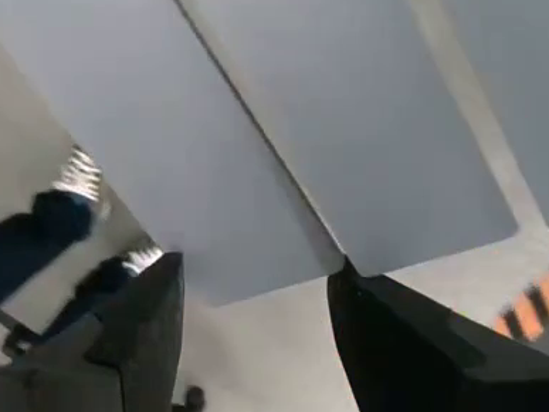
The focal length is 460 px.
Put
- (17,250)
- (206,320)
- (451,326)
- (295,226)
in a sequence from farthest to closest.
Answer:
1. (206,320)
2. (17,250)
3. (295,226)
4. (451,326)

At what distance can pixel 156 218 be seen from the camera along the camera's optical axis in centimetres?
10.8

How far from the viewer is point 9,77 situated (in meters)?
0.948

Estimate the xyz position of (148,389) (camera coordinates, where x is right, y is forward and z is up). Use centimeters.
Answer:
(-2.0, 7.2, -2.9)

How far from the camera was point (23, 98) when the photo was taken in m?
0.959

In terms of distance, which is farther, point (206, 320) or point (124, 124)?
point (206, 320)

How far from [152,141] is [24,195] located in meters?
1.145

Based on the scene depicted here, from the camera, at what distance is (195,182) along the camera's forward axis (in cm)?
10.3

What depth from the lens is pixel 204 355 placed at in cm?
113.3

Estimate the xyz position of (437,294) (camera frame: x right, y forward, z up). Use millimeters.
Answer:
(315, 953, -173)

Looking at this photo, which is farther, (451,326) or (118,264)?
(118,264)

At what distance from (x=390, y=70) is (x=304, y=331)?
98.1 centimetres

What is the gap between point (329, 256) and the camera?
0.107 meters

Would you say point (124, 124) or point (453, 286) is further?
point (453, 286)

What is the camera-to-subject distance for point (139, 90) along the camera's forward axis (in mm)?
93

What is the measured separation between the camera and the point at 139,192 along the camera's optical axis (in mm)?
105

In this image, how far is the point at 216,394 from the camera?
117.6 centimetres

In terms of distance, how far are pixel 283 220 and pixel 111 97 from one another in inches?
1.83

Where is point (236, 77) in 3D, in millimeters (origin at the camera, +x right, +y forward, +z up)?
(-8, 91, 26)

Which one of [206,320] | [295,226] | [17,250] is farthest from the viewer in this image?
[206,320]

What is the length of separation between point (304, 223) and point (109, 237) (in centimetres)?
102.4

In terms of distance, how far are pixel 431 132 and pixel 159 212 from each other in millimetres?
61

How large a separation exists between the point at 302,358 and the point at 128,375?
41.20 inches
